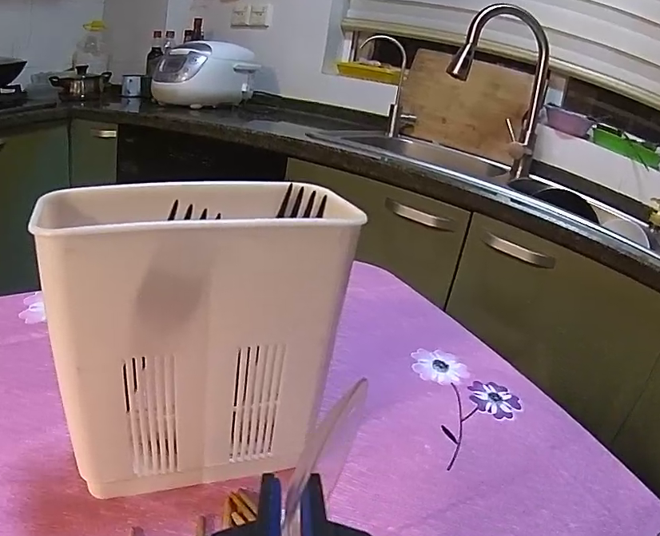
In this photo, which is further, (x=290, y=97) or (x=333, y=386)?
(x=290, y=97)

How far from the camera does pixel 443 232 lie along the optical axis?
0.890m

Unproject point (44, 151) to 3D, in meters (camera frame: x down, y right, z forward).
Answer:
(-0.422, -0.899, 1.377)

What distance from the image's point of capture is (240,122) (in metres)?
1.181

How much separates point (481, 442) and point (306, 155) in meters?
0.775

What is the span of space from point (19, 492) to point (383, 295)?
0.409m

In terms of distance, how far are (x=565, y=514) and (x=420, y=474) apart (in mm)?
109

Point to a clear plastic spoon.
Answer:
(326, 445)

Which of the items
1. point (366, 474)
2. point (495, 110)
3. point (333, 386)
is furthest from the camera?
point (495, 110)

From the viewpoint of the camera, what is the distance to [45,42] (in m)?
1.707

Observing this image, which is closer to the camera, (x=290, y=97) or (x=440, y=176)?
(x=440, y=176)

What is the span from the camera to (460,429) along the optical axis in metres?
0.345

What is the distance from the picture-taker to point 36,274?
150.0cm

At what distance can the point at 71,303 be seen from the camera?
0.176 m

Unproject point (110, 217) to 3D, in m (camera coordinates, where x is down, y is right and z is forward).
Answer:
(-0.028, -0.106, 0.226)

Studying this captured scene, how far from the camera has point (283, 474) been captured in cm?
27.3

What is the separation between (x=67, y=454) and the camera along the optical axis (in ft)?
0.827

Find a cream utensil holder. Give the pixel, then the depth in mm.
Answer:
[198,333], 208 mm

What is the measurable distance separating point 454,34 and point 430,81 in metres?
0.189
